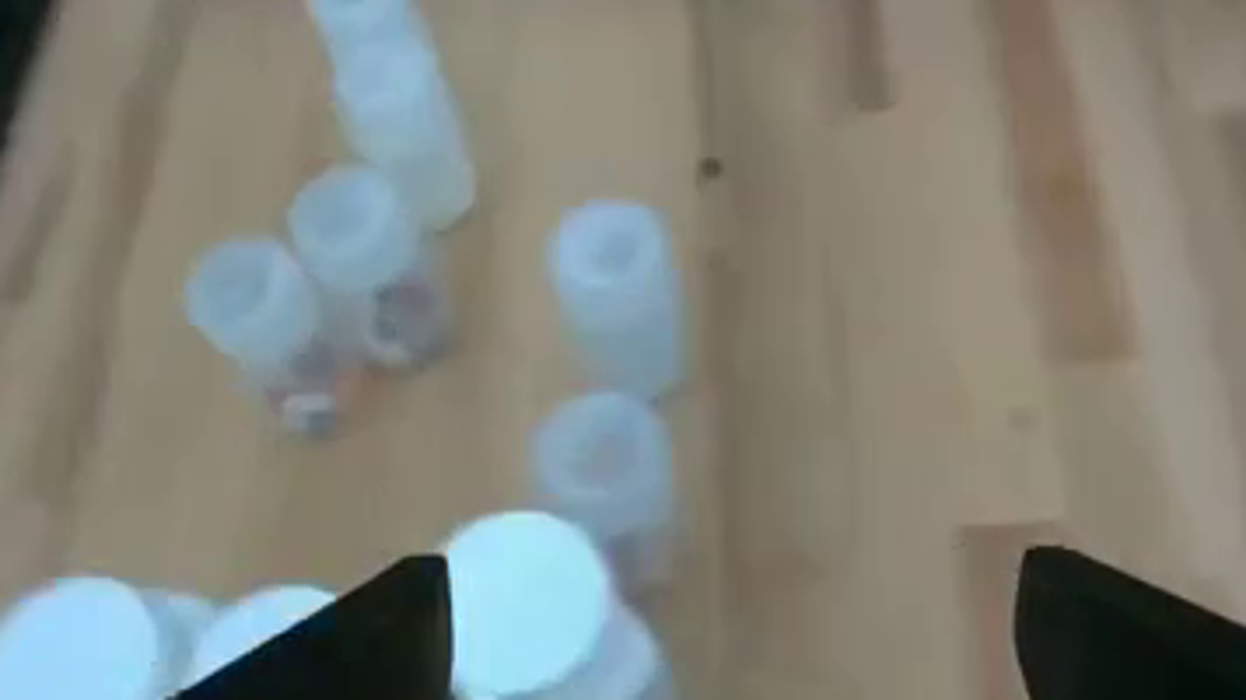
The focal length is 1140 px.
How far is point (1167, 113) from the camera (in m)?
0.56
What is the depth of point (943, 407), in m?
0.49
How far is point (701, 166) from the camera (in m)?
0.57
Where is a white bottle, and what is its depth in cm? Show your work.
Pixel: (610, 267)
Edge pixels: (564, 314), (676, 286)
Size in pixels = sqrt((676 - 564)**2 + (314 - 286)**2) = 115 px
Physical size ~ 3.1 cm
Distance = focal length * physical size / size in pixels = 1140 * 3.1 / 115 = 30.7 cm
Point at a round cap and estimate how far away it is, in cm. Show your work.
Pixel: (526, 568)
Edge pixels: (525, 511), (535, 689)
Size in pixels = sqrt((535 - 525)**2 + (689 - 511)**2) = 178 px
Physical size ~ 3.6 cm
Distance = focal length * physical size / size in pixels = 1140 * 3.6 / 178 = 23.1 cm
